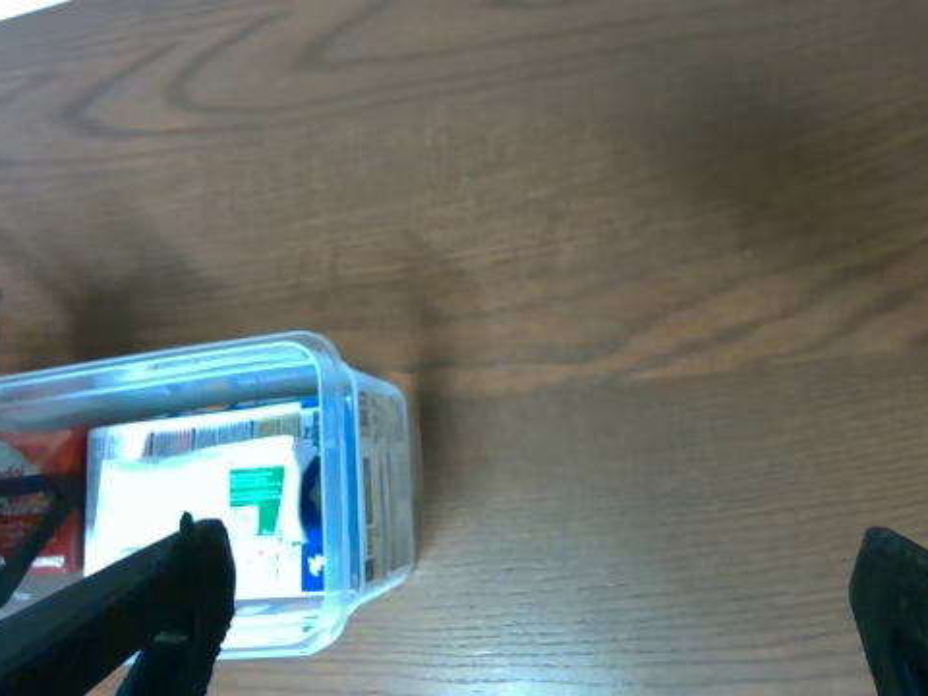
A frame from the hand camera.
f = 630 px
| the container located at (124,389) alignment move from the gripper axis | 0.202 m left, then 0.073 m down |
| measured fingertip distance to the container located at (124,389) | 0.287 m |
